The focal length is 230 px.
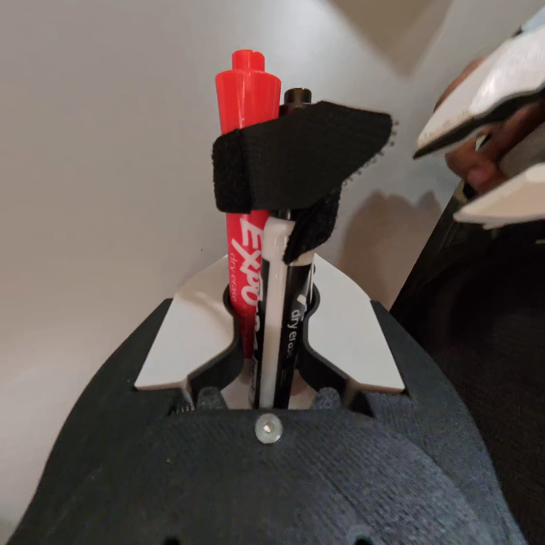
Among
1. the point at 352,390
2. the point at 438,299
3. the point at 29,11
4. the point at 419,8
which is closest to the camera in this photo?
the point at 352,390

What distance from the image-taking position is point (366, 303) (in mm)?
91

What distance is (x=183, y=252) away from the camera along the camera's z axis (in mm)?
162

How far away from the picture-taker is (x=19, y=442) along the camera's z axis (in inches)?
5.65

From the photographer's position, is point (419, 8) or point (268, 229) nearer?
point (268, 229)

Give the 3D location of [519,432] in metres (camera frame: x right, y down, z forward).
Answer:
(0.187, 0.121, 0.173)

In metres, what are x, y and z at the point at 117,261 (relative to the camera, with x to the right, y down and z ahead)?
(-0.103, -0.007, 0.151)

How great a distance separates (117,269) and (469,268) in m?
0.35

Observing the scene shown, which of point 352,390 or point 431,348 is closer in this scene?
point 352,390

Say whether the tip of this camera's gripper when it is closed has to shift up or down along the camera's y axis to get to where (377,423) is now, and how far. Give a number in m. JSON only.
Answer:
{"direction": "down", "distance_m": 0.043}

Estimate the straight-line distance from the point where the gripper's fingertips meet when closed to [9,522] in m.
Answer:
0.23

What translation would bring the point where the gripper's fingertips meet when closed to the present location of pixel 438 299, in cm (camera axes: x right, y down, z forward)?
(19.6, 4.1, 12.3)

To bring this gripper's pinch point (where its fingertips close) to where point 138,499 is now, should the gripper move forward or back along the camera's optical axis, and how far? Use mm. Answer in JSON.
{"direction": "back", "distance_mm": 104}

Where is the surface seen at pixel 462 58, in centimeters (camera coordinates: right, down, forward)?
(17.8, -20.0, 21.4)

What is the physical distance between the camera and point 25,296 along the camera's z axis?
14.0cm

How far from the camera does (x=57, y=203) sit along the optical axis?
0.461 ft

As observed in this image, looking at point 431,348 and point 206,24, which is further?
point 431,348

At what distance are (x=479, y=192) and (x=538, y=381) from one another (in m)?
0.16

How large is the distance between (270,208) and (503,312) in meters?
0.28

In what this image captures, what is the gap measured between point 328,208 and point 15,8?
0.22m

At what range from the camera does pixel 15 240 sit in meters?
0.14

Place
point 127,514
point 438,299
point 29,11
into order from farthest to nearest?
point 438,299, point 29,11, point 127,514

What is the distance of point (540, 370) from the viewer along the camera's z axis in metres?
0.18

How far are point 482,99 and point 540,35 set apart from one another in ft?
0.11

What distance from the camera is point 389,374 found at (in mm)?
65

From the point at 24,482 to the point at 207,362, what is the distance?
0.19m

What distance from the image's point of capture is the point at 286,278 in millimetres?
72
